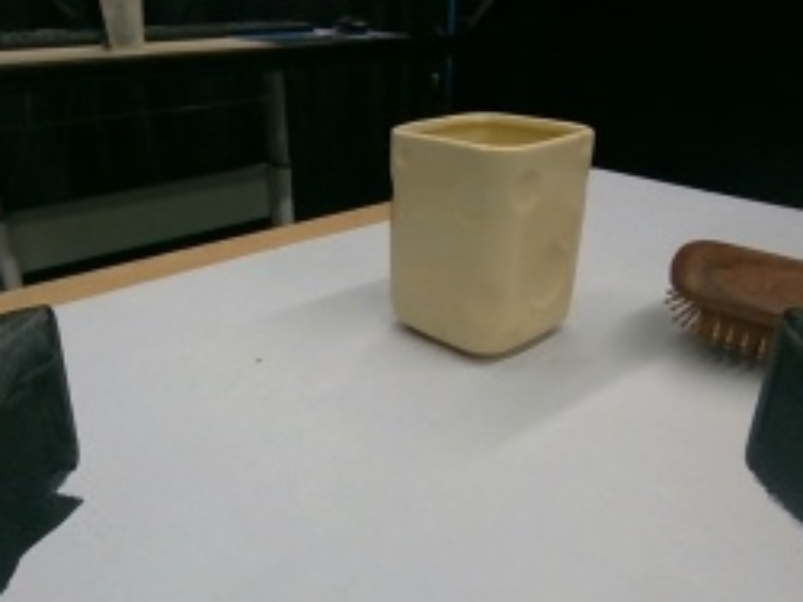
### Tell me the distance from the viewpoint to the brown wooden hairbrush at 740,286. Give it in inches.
13.1

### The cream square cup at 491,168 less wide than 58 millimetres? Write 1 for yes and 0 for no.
0

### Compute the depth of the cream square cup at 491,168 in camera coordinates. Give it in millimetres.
313

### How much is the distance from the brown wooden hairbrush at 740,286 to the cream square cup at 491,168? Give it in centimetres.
13.6

